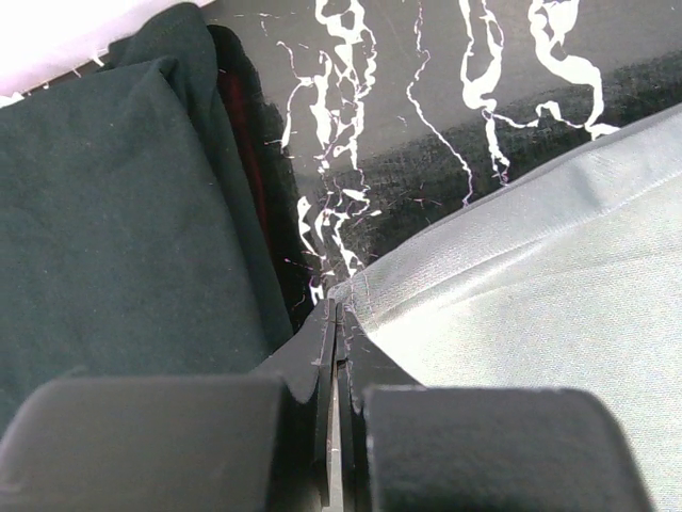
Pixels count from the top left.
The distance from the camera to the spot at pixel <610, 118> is 8.1 in.
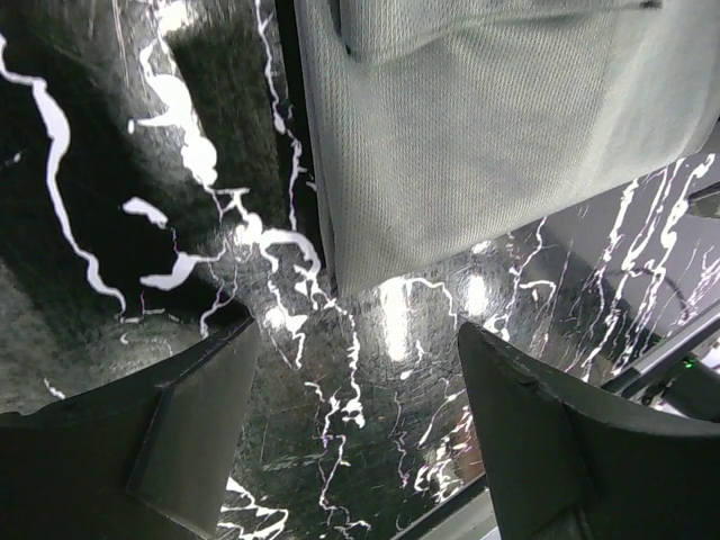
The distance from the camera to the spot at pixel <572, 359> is 13.4 in.
